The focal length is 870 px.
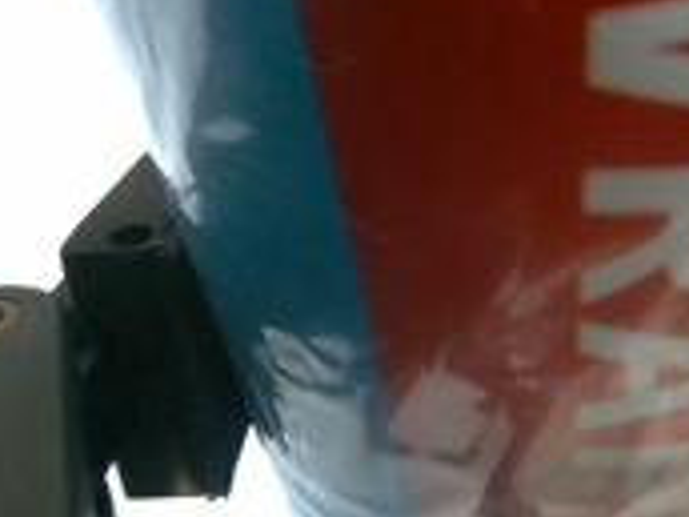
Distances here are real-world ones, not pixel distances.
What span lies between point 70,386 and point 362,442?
0.077 ft

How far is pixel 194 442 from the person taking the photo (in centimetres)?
9.0

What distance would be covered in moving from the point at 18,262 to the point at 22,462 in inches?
8.49

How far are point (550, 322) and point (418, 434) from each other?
0.058ft

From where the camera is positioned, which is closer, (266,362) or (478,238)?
(478,238)

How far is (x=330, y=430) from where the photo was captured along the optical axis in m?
0.07

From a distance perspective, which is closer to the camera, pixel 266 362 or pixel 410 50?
pixel 410 50

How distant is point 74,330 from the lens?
0.278 feet

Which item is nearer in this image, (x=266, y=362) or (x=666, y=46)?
(x=666, y=46)

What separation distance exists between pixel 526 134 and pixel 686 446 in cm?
3.2

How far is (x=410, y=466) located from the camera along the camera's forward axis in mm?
73

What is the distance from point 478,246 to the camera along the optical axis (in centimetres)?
5.4

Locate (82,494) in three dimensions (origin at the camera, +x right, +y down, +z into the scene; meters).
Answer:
(-0.018, 0.016, 0.065)

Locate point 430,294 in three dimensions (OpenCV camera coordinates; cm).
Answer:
(0.6, 0.2, 5.8)

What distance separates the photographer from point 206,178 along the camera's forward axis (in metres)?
0.06

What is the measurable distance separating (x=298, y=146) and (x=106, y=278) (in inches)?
1.40

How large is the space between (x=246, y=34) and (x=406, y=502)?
0.04 m

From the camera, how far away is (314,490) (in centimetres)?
8.6

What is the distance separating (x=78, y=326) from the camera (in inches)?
3.37

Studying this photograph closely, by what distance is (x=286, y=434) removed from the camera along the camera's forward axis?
82mm

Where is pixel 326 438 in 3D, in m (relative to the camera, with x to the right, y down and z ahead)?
(-0.001, 0.015, 0.077)
